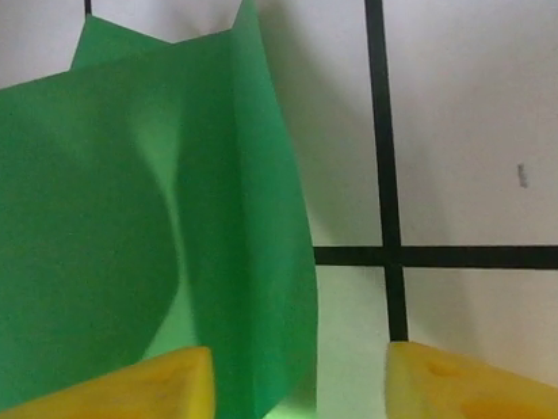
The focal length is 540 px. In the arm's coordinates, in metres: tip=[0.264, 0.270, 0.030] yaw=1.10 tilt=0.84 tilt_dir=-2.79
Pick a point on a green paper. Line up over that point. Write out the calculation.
Green paper: pixel (86, 220)
Spot straight below the gripper: (355, 350)
Error right in the image ≈ -0.031 m
Error up in the image ≈ 0.027 m
Image right, in the arm's axes = (cos(yaw), sin(yaw)) = (cos(1.10), sin(1.10)) = (0.454, 0.891)
Image up, in the arm's axes = (-sin(yaw), cos(yaw)) = (-0.891, 0.454)
Move = error right × image right + error up × image up = -0.031 × (0.454, 0.891) + 0.027 × (-0.891, 0.454) = (-0.038, -0.015) m
New position = tip + move = (0.264, 0.270) + (-0.038, -0.015) = (0.226, 0.255) m
Length of the move = √((-0.038)² + (-0.015)²) = 0.041 m
Lined up to begin with (within 0.02 m)? 0.041 ≥ 0.02, so no
